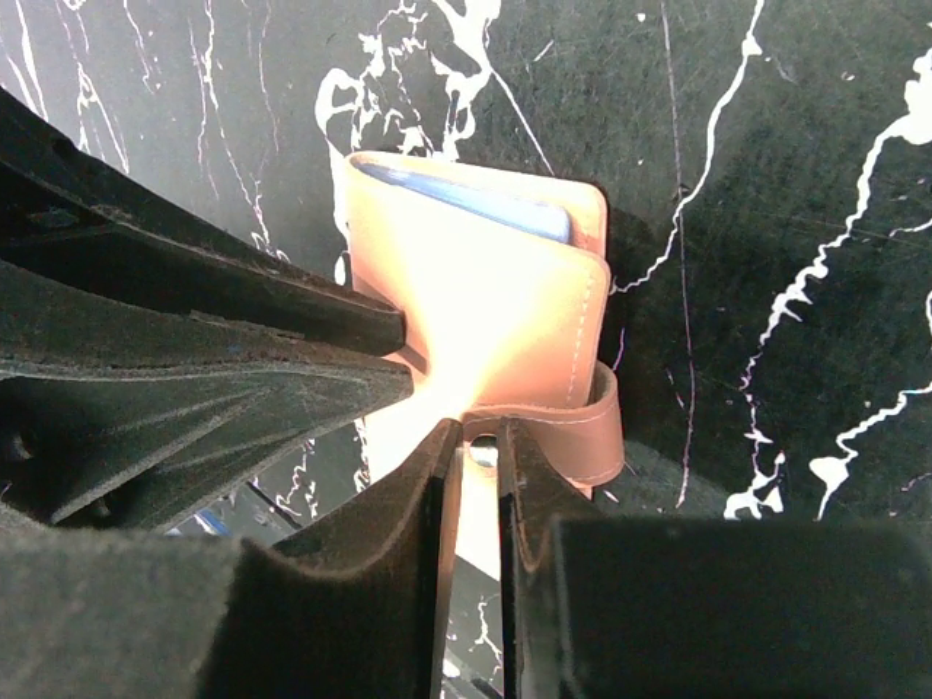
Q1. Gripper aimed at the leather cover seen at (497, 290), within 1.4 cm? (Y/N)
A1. N

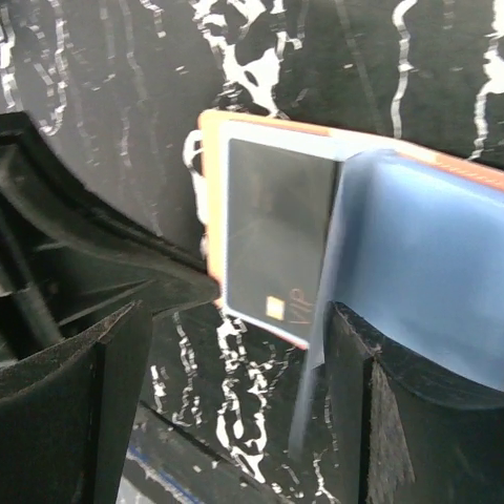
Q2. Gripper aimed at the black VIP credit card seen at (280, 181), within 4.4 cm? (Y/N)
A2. Y

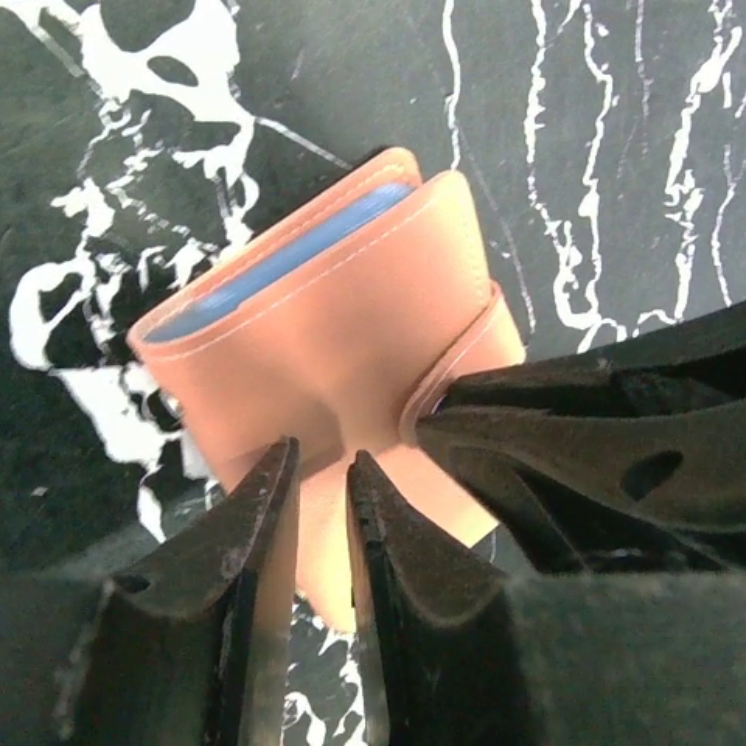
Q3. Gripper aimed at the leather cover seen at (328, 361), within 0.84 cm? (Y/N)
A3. N

